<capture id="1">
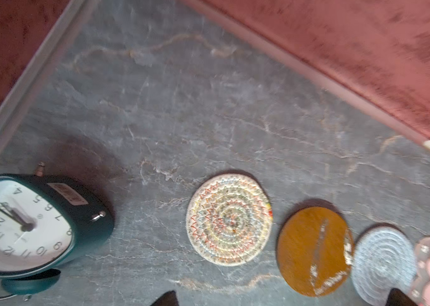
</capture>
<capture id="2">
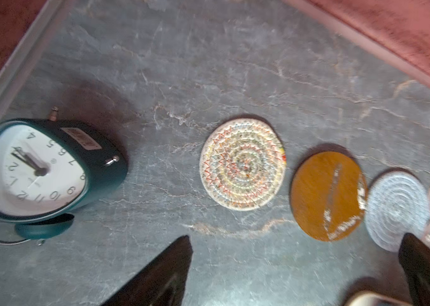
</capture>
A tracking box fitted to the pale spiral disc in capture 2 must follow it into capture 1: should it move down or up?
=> down
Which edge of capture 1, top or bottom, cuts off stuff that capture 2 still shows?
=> bottom
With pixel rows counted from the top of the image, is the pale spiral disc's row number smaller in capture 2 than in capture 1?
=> yes
